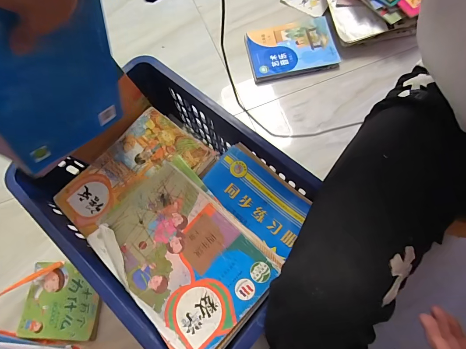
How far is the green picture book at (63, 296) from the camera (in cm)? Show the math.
Endpoints: (24, 304), (100, 304)
Physical size ≈ 18.4 cm
Size in pixels = 100 - 24 = 76 px
Focal length ≈ 280 px
Depth = focal length · physical size / size in pixels = 280 · 18.4 / 76 = 67.8 cm
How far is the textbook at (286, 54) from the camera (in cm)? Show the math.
Endpoints: (248, 59), (333, 40)
Physical size ≈ 27.3 cm
Size in pixels = √((333 - 248)² + (59 - 40)²) = 87 px
Depth = focal length · physical size / size in pixels = 280 · 27.3 / 87 = 87.9 cm
